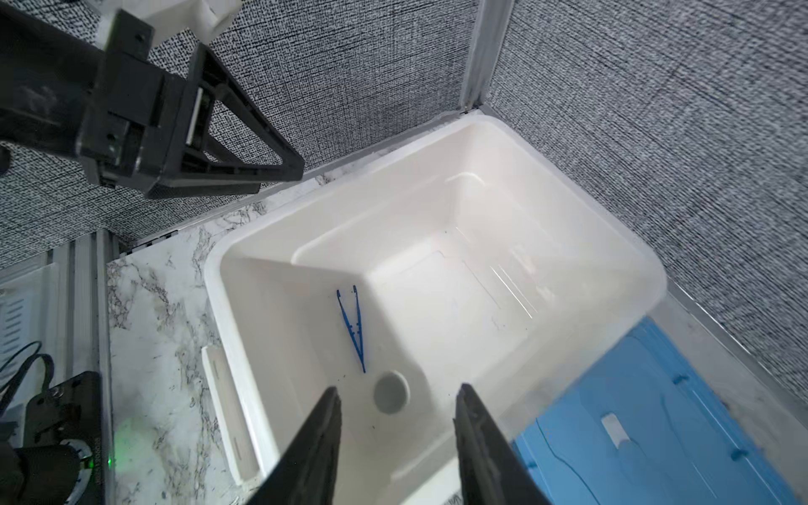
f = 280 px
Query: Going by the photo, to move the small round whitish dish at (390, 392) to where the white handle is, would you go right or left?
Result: Right
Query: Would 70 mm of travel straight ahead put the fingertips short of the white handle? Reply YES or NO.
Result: YES
